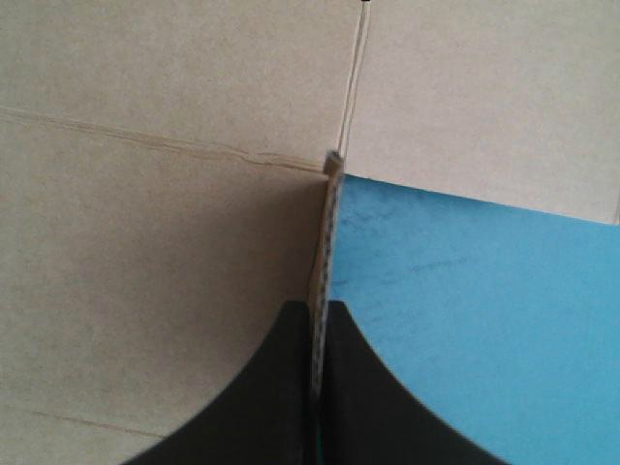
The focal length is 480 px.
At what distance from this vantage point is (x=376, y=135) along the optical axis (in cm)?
20.1

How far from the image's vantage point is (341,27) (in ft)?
0.64

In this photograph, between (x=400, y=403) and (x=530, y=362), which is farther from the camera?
(x=530, y=362)

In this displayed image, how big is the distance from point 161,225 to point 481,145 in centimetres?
13.9

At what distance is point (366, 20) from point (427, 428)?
0.553ft

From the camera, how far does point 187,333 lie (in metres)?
0.20

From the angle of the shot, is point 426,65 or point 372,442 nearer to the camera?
point 372,442

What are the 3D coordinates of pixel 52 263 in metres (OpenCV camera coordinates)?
(-0.100, 0.021, 0.189)

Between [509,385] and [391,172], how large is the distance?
112 mm

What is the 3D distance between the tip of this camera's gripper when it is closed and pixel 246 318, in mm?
83

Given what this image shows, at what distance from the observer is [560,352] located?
0.22 meters

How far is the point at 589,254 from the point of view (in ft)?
0.71

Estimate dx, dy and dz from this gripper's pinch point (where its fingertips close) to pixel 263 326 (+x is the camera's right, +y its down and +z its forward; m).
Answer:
(-0.020, 0.017, 0.078)

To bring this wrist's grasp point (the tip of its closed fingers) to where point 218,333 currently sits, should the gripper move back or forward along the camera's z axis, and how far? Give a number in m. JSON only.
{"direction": "forward", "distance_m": 0.077}

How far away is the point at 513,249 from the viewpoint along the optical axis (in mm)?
214

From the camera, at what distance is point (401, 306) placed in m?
0.21

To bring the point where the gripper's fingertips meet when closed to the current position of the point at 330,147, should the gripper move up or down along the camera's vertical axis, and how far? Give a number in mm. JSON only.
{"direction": "up", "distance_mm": 58}

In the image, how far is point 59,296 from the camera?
0.623ft

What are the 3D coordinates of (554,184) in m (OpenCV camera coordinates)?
(0.107, -0.011, 0.210)

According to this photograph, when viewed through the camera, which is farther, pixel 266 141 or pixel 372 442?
pixel 266 141

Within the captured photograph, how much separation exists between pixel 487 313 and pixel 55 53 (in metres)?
0.21

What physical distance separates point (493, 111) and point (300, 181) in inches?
3.46

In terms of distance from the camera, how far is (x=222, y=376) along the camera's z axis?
200 millimetres

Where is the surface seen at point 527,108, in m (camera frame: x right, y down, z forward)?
(0.094, -0.044, 0.206)

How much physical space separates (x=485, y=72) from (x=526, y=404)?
0.493ft
